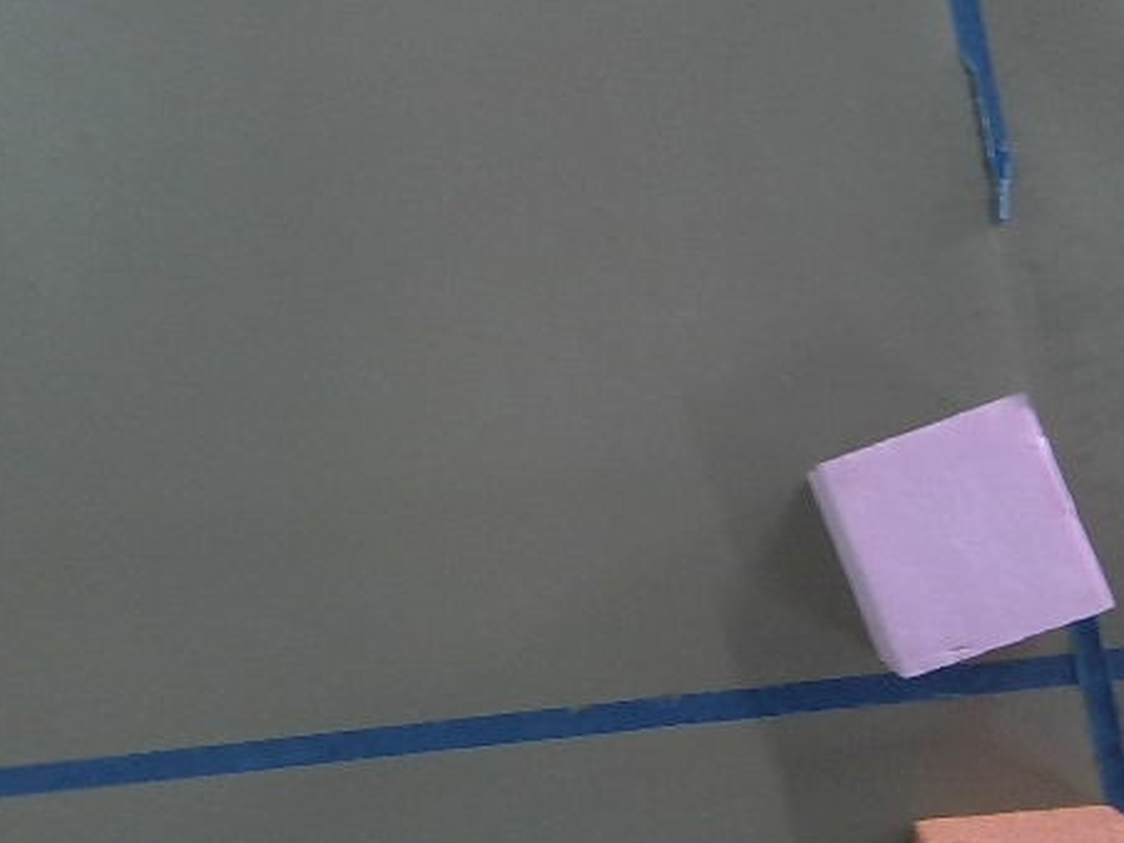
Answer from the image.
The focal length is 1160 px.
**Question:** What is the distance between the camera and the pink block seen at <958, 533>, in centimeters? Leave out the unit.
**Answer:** 31.9

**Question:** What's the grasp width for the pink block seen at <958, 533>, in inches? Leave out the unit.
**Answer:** 2.5

